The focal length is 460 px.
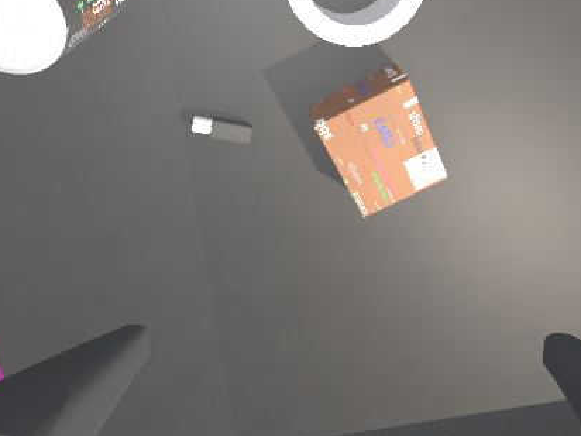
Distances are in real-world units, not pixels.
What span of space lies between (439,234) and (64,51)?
15.39 inches

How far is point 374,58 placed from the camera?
14.83 inches

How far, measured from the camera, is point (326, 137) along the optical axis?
1.208ft

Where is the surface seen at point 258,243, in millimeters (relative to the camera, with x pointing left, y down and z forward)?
(31, 25, 482)

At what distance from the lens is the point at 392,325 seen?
0.570 metres

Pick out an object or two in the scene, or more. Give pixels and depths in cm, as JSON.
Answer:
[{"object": "box", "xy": [378, 140], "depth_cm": 37.3}, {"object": "can", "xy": [30, 4], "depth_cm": 22.1}, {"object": "plug", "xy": [223, 129], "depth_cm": 39.4}]

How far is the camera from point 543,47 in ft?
1.241

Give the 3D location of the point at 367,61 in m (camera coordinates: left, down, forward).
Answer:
(-0.066, -0.135, 0.378)

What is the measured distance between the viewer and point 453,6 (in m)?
0.354

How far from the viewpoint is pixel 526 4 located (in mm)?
356

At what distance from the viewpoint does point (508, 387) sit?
66.9 cm

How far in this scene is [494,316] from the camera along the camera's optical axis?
22.79 inches
